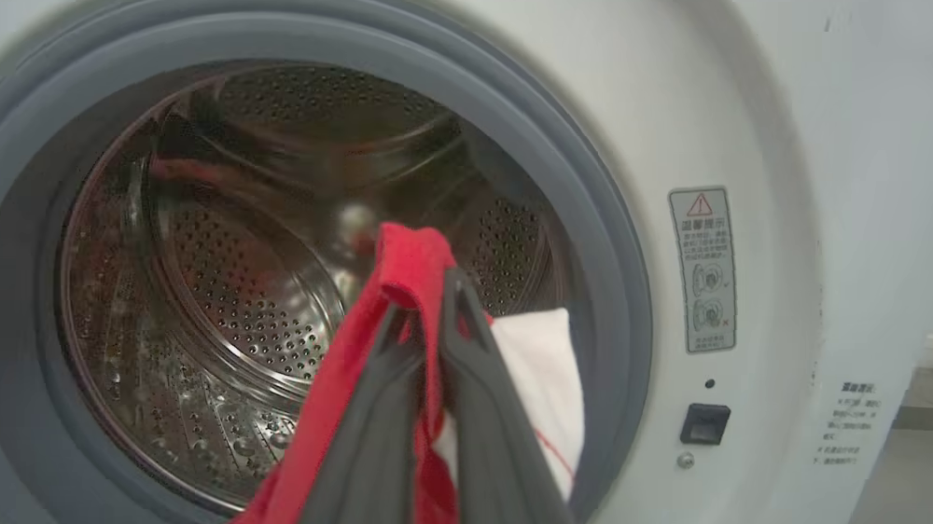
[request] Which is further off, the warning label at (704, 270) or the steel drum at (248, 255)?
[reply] the steel drum
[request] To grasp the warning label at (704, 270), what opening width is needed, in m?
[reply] ~0.026 metres
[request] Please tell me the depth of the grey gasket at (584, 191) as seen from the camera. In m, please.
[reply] ~0.204 metres
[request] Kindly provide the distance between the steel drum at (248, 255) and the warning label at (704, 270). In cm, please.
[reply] ~49.4 centimetres
